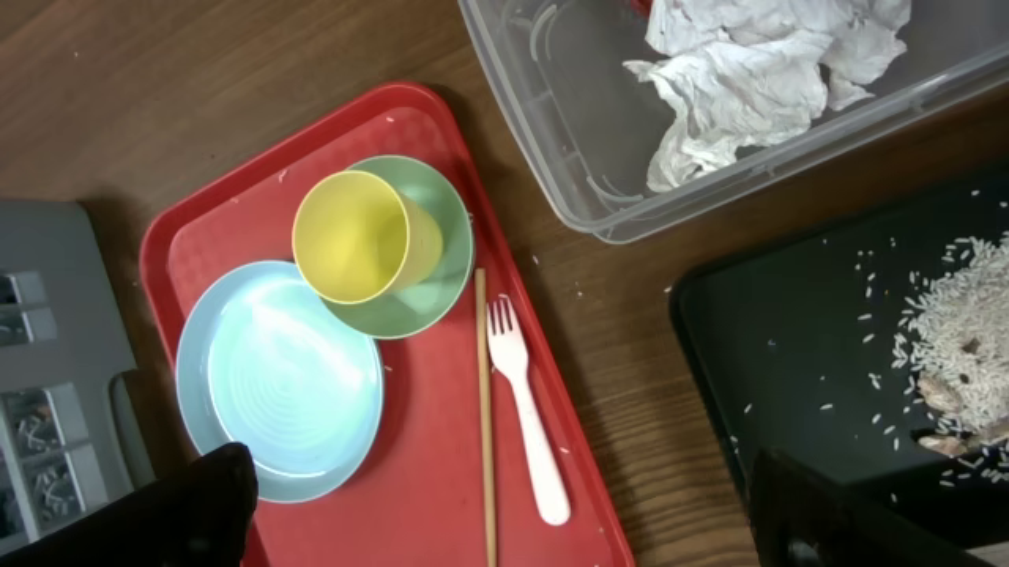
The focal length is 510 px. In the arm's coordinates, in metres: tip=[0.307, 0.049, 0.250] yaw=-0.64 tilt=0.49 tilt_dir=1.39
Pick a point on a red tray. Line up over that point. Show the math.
Red tray: pixel (401, 518)
Spot straight below the gripper: (590, 337)
Offset right in the picture ≈ -0.141 m
Offset up in the picture ≈ -0.141 m
Picture right, in the arm's axes = (cos(yaw), sin(yaw)) = (cos(-0.64), sin(-0.64)) = (0.802, -0.597)
Picture up, in the arm's axes = (-sin(yaw), cos(yaw)) = (0.597, 0.802)
Move = offset right × picture right + offset up × picture up = -0.141 × (0.802, -0.597) + (-0.141) × (0.597, 0.802) = (-0.197, -0.029) m
Target = tip + move = (0.307, 0.049) + (-0.197, -0.029) = (0.110, 0.020) m
Length of the move = √((-0.197)² + (-0.029)²) = 0.199 m
Lined up before moving (within 0.02 m)? 0.199 ≥ 0.02, so no
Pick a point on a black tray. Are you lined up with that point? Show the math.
Black tray: pixel (768, 306)
Spot straight below the gripper: (590, 337)
Offset right in the picture ≈ 0.110 m
Offset up in the picture ≈ 0.022 m
Picture right, in the arm's axes = (cos(yaw), sin(yaw)) = (cos(-0.64), sin(-0.64)) = (0.802, -0.597)
Picture up, in the arm's axes = (-sin(yaw), cos(yaw)) = (0.597, 0.802)
Move = offset right × picture right + offset up × picture up = 0.110 × (0.802, -0.597) + 0.022 × (0.597, 0.802) = (0.101, -0.048) m
Target = tip + move = (0.307, 0.049) + (0.101, -0.048) = (0.408, 0.001) m
Length of the move = √(0.101² + (-0.048)²) = 0.112 m
Lined up (within 0.02 m)? 0.112 ≥ 0.02, so no
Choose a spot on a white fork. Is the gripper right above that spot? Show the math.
White fork: pixel (510, 355)
Spot straight below the gripper: (590, 337)
Offset right in the picture ≈ -0.054 m
Offset up in the picture ≈ -0.013 m
Picture right, in the arm's axes = (cos(yaw), sin(yaw)) = (cos(-0.64), sin(-0.64)) = (0.802, -0.597)
Picture up, in the arm's axes = (-sin(yaw), cos(yaw)) = (0.597, 0.802)
Move = offset right × picture right + offset up × picture up = -0.054 × (0.802, -0.597) + (-0.013) × (0.597, 0.802) = (-0.051, 0.022) m
Target = tip + move = (0.307, 0.049) + (-0.051, 0.022) = (0.256, 0.071) m
Length of the move = √((-0.051)² + 0.022²) = 0.056 m
Lined up (within 0.02 m)? 0.056 ≥ 0.02, so no
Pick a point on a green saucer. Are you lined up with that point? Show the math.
Green saucer: pixel (404, 312)
Spot straight below the gripper: (590, 337)
Offset right in the picture ≈ -0.120 m
Offset up in the picture ≈ 0.017 m
Picture right, in the arm's axes = (cos(yaw), sin(yaw)) = (cos(-0.64), sin(-0.64)) = (0.802, -0.597)
Picture up, in the arm's axes = (-sin(yaw), cos(yaw)) = (0.597, 0.802)
Move = offset right × picture right + offset up × picture up = -0.120 × (0.802, -0.597) + 0.017 × (0.597, 0.802) = (-0.086, 0.085) m
Target = tip + move = (0.307, 0.049) + (-0.086, 0.085) = (0.221, 0.134) m
Length of the move = √((-0.086)² + 0.085²) = 0.121 m
Lined up (within 0.02 m)? 0.121 ≥ 0.02, so no
